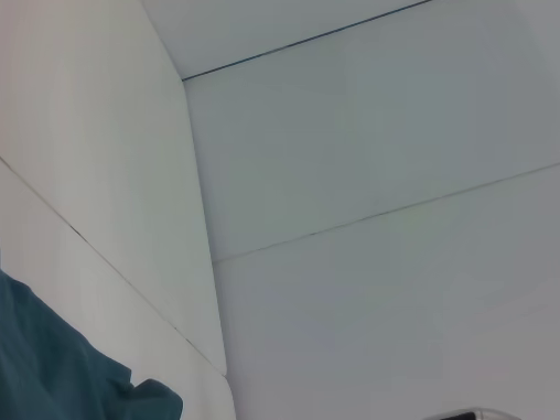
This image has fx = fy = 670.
Between the spot at pixel (14,246) and the spot at pixel (422,139), the one more in the foreground is the spot at pixel (14,246).
Between the spot at pixel (88,401) and the spot at pixel (239,327), the one more in the foreground is the spot at pixel (88,401).
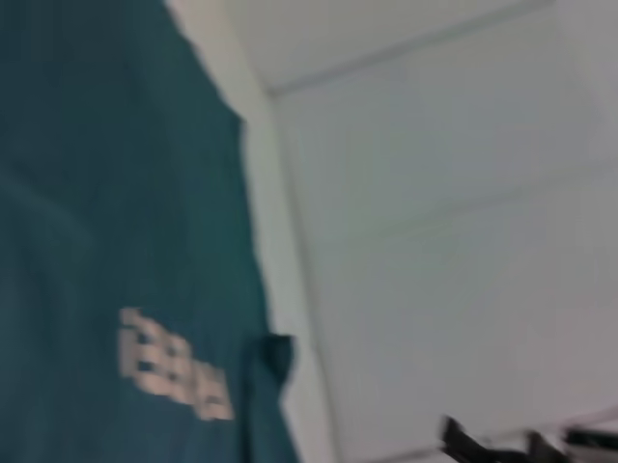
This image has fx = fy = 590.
Between the spot at pixel (412,25) and the shirt seen at (97,212), the one more in the foreground is the shirt seen at (97,212).
Between the spot at pixel (145,285) and the spot at pixel (566,93), the one more in the foreground is the spot at pixel (145,285).
